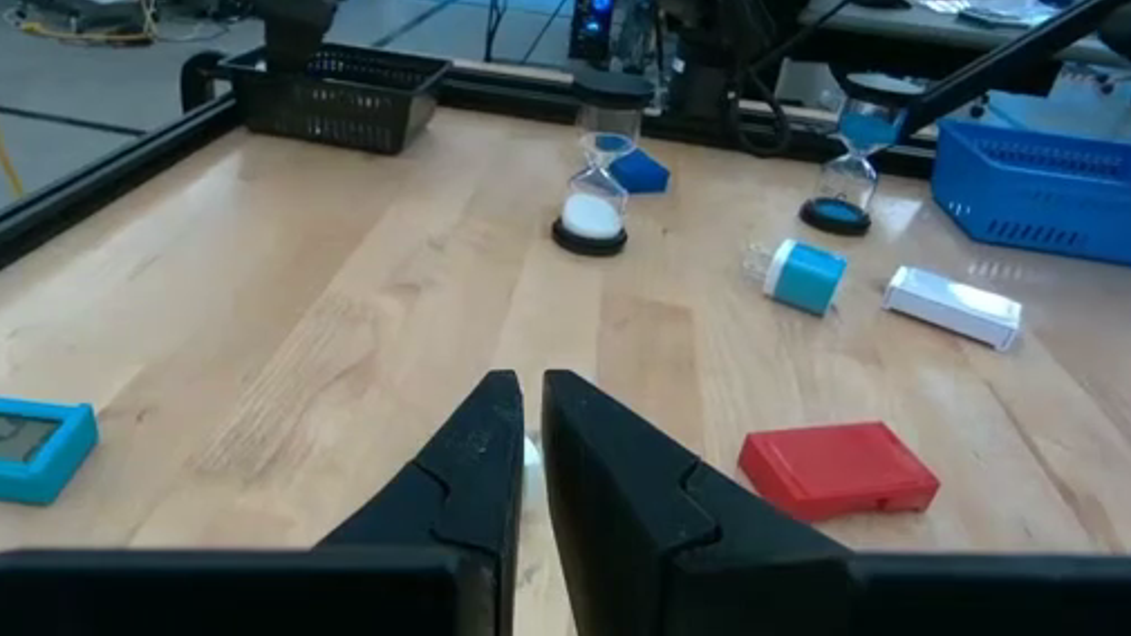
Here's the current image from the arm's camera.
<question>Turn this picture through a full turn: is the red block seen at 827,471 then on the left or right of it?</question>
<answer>Right</answer>
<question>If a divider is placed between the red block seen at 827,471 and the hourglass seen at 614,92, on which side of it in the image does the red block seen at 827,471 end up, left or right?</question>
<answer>Right</answer>
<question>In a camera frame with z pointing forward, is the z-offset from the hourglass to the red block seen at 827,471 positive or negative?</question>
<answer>Negative</answer>
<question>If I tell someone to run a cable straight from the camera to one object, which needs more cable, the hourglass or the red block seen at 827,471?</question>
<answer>The hourglass</answer>
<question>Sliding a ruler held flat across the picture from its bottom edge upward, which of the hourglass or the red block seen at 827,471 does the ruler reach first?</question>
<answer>The red block</answer>
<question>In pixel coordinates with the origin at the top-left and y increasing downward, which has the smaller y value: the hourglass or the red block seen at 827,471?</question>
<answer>The hourglass</answer>
